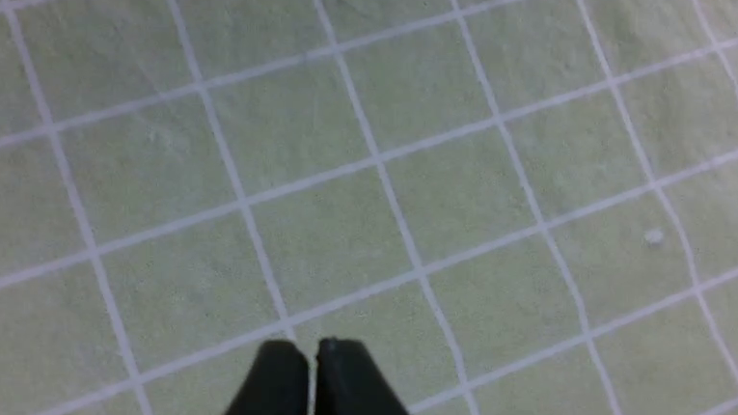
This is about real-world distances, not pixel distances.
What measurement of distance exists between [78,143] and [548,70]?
0.165 m

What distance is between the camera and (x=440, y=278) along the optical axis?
289mm

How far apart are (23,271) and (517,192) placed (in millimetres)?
163

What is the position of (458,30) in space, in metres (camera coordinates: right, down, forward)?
(0.031, -0.062, 0.307)

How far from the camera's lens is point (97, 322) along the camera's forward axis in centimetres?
25.1

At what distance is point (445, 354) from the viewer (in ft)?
0.935

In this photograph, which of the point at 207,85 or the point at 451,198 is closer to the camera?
the point at 207,85

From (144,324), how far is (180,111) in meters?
0.067

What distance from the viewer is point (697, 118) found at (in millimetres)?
334

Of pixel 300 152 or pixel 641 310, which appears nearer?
pixel 300 152

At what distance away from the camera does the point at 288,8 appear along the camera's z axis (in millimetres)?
287

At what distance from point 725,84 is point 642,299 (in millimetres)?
92

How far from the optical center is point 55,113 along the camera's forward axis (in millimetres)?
257

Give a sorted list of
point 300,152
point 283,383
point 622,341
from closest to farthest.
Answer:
point 283,383, point 300,152, point 622,341

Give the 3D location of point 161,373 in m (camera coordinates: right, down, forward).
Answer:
(-0.061, 0.049, 0.254)

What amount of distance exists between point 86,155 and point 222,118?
0.144 feet

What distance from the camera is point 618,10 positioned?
331mm

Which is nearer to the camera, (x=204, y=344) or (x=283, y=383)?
(x=283, y=383)

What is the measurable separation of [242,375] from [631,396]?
13.3cm

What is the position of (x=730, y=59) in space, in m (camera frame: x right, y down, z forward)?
(0.137, -0.056, 0.344)

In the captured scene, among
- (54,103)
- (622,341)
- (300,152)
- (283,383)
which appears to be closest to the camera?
(283,383)

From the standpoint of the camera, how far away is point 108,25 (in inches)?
10.46

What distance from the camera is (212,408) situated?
0.257 m
